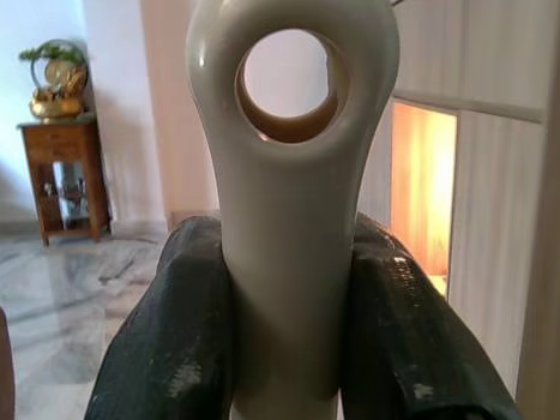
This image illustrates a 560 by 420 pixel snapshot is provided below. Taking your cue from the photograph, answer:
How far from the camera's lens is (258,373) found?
0.078 m

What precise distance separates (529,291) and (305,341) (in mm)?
960

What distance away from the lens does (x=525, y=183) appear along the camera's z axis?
90.3 centimetres

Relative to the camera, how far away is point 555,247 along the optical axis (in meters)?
0.902

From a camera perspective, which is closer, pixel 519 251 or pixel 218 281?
pixel 218 281

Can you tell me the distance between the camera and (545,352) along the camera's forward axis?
3.116 ft

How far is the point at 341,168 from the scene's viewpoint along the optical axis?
6.6 centimetres

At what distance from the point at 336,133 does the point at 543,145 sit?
91.4 centimetres

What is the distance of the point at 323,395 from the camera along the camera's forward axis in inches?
3.29

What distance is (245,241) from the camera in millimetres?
71

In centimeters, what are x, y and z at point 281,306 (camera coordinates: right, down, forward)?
(0.0, 1.4, 7.3)

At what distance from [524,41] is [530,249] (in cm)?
36.6

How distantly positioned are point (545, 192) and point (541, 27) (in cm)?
27.8

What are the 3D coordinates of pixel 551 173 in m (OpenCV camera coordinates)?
(0.464, -0.063, 0.872)

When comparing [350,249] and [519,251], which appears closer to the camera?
[350,249]

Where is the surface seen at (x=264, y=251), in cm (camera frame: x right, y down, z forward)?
(-0.2, 0.6, 7.0)

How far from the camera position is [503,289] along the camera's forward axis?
39.18 inches

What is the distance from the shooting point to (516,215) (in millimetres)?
937
